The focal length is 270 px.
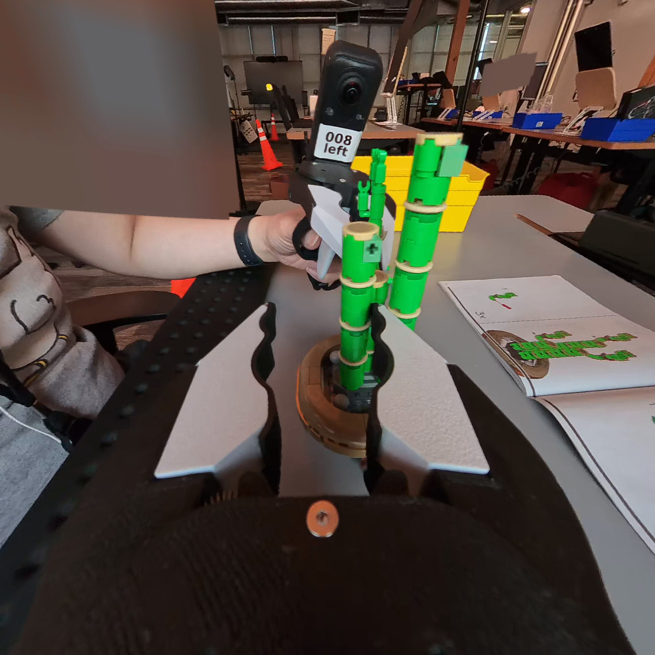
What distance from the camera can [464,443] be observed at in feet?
0.22

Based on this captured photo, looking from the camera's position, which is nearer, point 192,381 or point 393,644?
point 393,644

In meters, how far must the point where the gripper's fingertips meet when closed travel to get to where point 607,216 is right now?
0.54

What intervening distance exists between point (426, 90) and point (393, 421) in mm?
6273

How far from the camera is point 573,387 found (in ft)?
0.78

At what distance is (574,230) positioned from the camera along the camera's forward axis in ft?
1.76

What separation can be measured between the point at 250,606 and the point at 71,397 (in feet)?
1.04

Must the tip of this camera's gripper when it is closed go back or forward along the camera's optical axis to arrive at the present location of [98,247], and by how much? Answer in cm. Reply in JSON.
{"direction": "forward", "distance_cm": 17.2}

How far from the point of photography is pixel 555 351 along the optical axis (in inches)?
10.53

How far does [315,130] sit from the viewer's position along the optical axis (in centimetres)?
24.3

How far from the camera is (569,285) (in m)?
0.38

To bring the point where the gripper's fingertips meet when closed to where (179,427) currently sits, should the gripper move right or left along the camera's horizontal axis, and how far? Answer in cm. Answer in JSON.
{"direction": "left", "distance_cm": 3.7}

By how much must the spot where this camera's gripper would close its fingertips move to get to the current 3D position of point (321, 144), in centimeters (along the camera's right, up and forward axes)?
(-0.4, 15.4, 9.8)

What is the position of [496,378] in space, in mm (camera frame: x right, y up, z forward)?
(155, -46, 252)

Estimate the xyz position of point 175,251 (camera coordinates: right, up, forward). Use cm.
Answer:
(-18.7, 9.3, 33.8)

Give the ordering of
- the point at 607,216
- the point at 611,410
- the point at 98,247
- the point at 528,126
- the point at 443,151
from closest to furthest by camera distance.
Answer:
1. the point at 443,151
2. the point at 611,410
3. the point at 98,247
4. the point at 607,216
5. the point at 528,126

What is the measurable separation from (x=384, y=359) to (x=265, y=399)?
0.04 m

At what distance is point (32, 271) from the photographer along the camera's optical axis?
0.24 meters

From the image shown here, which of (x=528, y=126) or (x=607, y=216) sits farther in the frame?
(x=528, y=126)

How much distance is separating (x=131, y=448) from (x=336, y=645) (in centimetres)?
5.8

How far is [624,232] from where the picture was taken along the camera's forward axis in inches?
16.15

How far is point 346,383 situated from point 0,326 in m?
0.27

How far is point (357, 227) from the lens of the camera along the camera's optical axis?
119mm

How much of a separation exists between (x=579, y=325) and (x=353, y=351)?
30.3 cm

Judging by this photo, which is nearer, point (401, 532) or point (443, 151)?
point (401, 532)

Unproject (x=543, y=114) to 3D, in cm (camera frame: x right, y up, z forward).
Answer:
(173.9, 171.4, 221.4)

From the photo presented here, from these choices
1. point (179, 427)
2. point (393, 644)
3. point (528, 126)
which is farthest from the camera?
point (528, 126)
